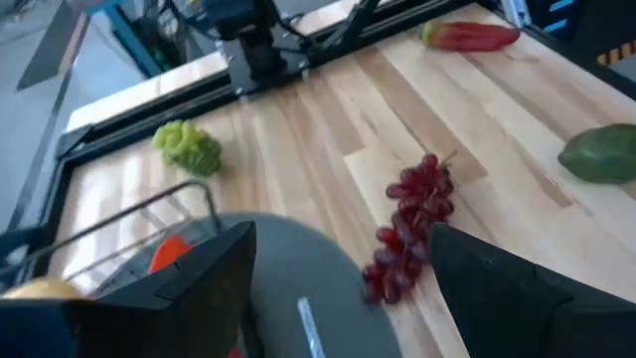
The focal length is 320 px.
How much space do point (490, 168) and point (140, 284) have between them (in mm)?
353

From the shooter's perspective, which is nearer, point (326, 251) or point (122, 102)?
point (326, 251)

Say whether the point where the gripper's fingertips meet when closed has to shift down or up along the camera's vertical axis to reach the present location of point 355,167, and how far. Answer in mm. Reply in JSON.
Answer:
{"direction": "up", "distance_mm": 37}

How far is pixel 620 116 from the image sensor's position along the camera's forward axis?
337 mm

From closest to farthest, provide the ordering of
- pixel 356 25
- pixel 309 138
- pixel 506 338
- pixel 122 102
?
pixel 506 338 < pixel 309 138 < pixel 356 25 < pixel 122 102

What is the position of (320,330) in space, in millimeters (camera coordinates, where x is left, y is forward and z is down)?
(0, 288, 133)

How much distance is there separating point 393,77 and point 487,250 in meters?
0.42

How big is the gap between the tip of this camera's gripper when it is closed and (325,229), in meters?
0.24

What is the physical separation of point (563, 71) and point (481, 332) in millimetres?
443

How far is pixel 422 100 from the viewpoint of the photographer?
1.390 feet

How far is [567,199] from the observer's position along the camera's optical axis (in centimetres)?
30.1

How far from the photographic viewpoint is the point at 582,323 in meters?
0.05

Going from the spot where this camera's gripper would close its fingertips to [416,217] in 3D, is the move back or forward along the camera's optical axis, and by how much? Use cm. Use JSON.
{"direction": "forward", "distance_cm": 18.8}

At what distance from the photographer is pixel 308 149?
1.392ft

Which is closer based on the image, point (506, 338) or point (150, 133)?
point (506, 338)

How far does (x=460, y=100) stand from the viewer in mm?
407

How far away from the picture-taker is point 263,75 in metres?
0.51

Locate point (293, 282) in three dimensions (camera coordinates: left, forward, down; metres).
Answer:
(0.026, 0.320, 0.100)

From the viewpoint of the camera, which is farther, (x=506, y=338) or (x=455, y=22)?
(x=455, y=22)

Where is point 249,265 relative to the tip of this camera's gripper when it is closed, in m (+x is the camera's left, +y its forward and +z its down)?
(0.031, -0.012, 0.006)

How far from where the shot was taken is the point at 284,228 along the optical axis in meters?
0.36

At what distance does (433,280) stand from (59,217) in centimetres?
51.3

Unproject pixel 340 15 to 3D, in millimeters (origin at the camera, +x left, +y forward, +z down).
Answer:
(-36, 568, -296)

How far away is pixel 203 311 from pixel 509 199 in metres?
0.33

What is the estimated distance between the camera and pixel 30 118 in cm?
250.1

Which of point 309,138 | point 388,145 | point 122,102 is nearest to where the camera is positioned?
point 388,145

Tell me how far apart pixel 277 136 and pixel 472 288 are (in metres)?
0.39
